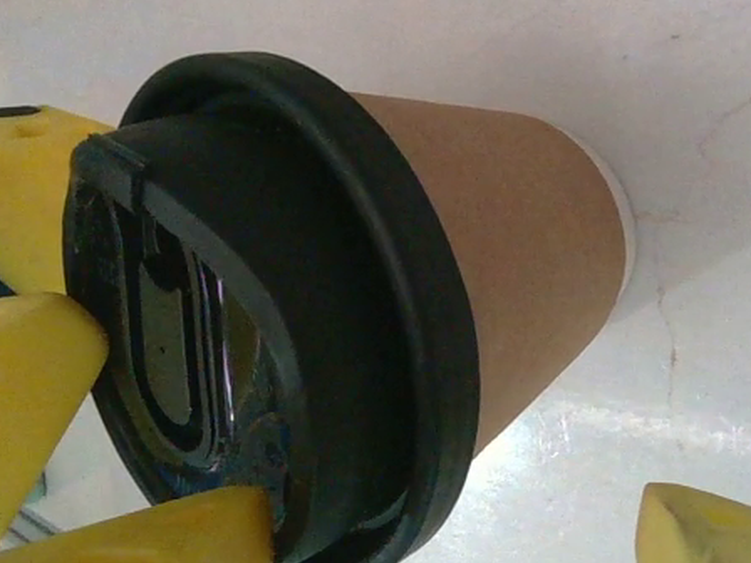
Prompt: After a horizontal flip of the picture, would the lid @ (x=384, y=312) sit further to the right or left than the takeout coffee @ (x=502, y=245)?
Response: Right

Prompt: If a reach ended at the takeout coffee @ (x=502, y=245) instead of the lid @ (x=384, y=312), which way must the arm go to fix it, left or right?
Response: Left

